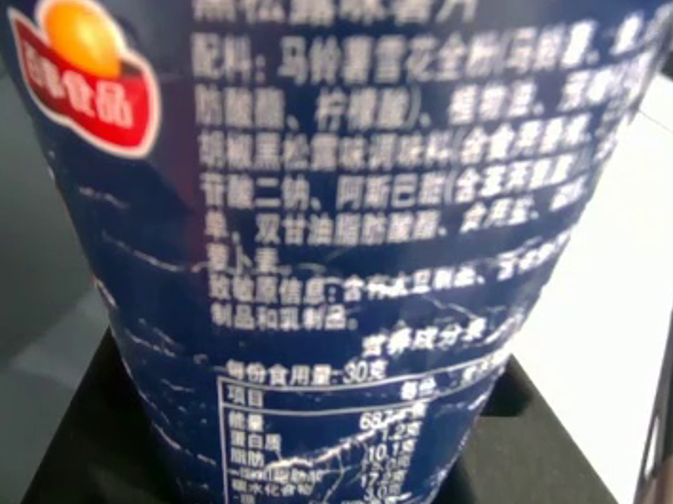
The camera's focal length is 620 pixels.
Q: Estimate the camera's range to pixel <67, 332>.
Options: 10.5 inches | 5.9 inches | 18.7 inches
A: 10.5 inches
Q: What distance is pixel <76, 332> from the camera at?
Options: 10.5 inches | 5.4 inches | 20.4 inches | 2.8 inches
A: 10.5 inches
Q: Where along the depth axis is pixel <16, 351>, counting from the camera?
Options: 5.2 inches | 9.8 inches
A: 9.8 inches
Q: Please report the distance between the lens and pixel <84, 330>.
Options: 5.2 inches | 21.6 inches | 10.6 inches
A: 10.6 inches
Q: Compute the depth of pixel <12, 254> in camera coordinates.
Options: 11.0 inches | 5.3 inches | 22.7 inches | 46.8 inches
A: 11.0 inches
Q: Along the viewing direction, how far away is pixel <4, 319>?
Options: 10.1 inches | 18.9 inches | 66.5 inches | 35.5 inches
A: 10.1 inches
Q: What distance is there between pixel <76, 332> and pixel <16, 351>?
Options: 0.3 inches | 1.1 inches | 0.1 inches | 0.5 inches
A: 1.1 inches
